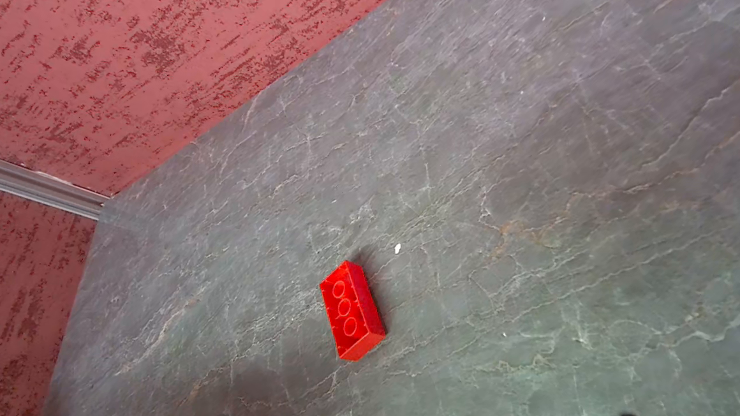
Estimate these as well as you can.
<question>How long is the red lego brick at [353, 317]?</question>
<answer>About 6.9 cm.</answer>
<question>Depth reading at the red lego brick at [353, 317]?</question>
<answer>About 32.1 cm.</answer>
